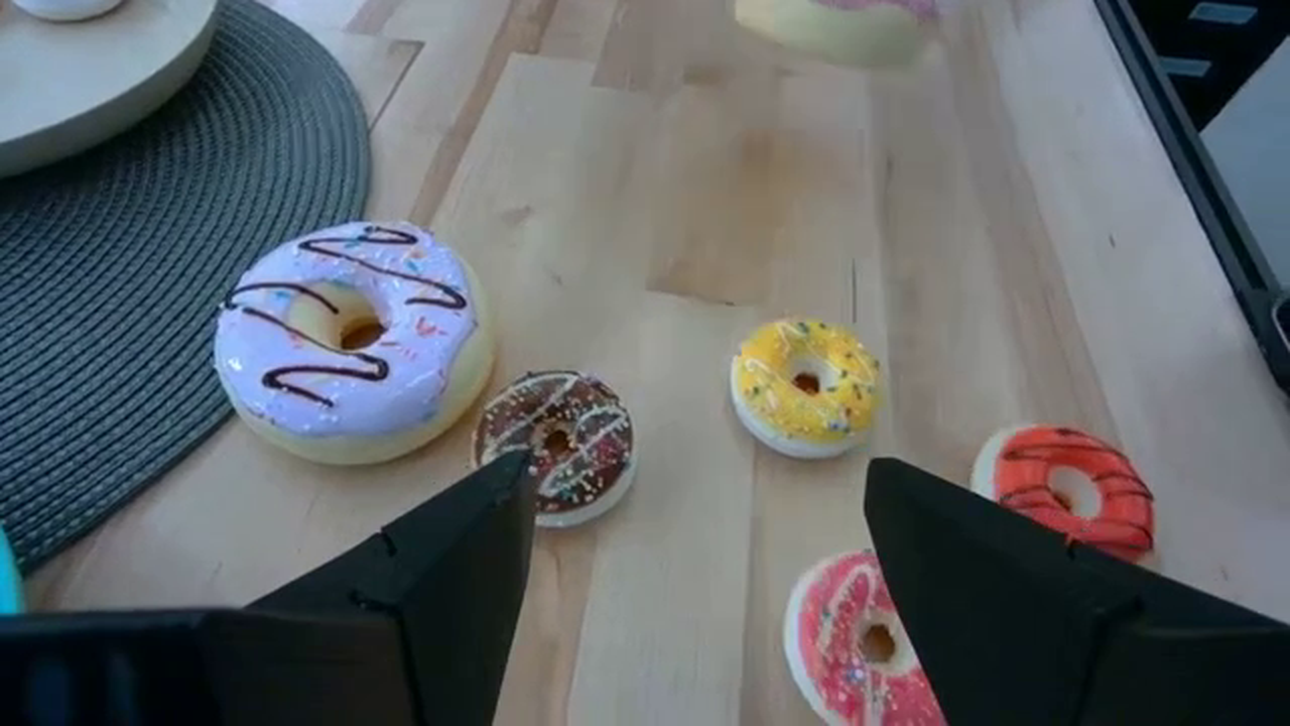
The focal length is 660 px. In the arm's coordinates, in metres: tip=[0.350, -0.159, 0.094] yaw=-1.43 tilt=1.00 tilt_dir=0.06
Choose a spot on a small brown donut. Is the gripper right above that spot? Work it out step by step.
Small brown donut: at (565, 438)
Spot straight below the gripper: (651, 628)
Gap right in the picture ≈ -0.027 m
Gap up in the picture ≈ 0.047 m
Picture right, in the arm's axes = (cos(yaw), sin(yaw)) = (cos(-1.43), sin(-1.43)) = (0.140, -0.990)
Picture up, in the arm's axes = (-sin(yaw), cos(yaw)) = (0.990, 0.140)
Move = gap right × picture right + gap up × picture up = -0.027 × (0.140, -0.990) + 0.047 × (0.990, 0.140) = (0.043, 0.033) m
New position = tip + move = (0.350, -0.159) + (0.043, 0.033) = (0.393, -0.126) m
Length of the move = √(0.043² + 0.033²) = 0.054 m
Lined up (within 0.02 m)? 0.054 ≥ 0.02, so no
